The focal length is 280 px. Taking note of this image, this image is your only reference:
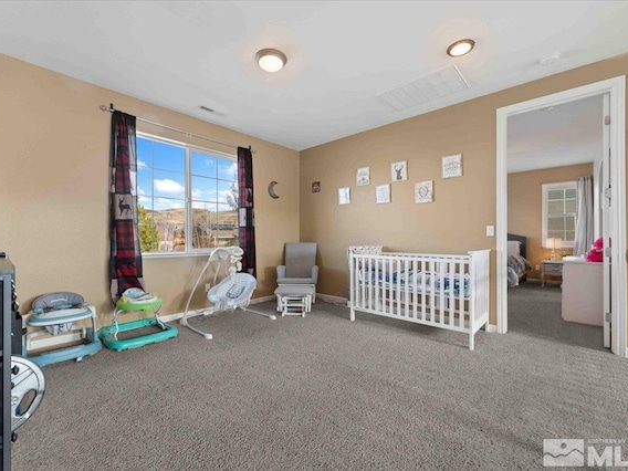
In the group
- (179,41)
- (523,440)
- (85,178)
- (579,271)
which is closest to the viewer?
(523,440)

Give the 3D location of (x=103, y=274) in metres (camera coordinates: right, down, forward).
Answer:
(-2.16, 0.40, 2.82)

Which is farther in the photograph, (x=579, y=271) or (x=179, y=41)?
(x=579, y=271)

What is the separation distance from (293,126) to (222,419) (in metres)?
3.46

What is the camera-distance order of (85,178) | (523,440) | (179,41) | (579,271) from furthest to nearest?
(579,271)
(85,178)
(179,41)
(523,440)

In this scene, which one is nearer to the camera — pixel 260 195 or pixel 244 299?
pixel 244 299

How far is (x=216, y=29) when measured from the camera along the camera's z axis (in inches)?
80.8

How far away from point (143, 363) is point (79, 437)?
0.85m

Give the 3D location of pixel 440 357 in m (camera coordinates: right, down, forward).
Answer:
(1.05, 1.01, 2.39)

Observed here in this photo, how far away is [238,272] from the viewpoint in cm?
359

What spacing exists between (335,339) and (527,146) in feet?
15.6

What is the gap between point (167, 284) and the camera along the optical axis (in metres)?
3.34

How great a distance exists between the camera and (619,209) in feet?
7.95

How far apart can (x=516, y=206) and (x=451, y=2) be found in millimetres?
6200

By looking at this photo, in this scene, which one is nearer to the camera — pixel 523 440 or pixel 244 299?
pixel 523 440

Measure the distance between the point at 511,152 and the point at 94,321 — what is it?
6565 mm

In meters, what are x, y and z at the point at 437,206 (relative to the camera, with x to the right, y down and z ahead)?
(1.48, -0.35, 3.46)

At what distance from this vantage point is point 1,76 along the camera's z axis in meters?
2.27

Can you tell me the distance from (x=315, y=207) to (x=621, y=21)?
11.9 ft

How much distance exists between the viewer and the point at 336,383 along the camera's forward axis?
196 centimetres

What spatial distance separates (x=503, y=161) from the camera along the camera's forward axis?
2.99m

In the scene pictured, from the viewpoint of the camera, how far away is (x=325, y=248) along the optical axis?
4.67 m

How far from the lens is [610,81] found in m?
2.47
